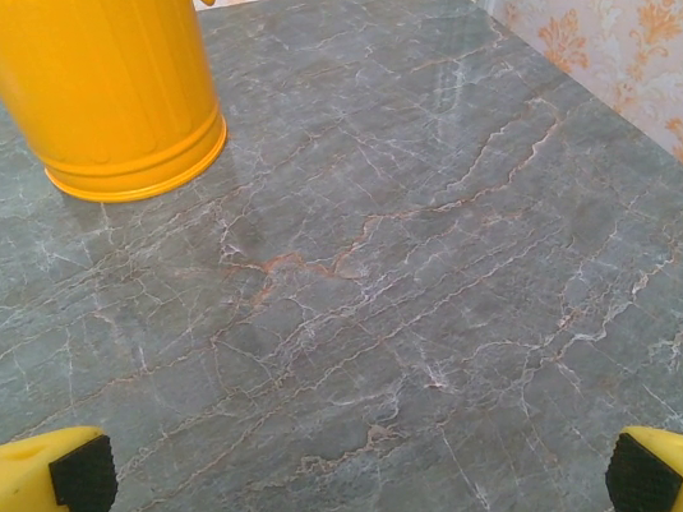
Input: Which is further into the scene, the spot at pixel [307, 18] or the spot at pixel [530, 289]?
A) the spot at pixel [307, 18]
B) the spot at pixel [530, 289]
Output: A) the spot at pixel [307, 18]
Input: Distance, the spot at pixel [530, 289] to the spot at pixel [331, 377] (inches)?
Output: 3 inches.
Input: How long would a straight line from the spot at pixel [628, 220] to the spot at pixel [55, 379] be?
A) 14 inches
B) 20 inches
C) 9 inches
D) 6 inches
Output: C) 9 inches
